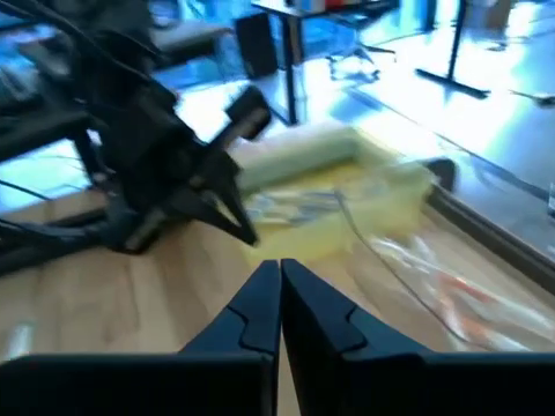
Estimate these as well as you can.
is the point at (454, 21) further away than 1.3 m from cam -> Yes.
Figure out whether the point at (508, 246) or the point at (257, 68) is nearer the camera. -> point at (508, 246)
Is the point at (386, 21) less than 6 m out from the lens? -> Yes.
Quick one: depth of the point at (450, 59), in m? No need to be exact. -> 3.0
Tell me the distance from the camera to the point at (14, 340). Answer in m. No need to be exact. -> 0.4
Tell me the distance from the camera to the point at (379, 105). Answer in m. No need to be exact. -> 2.8
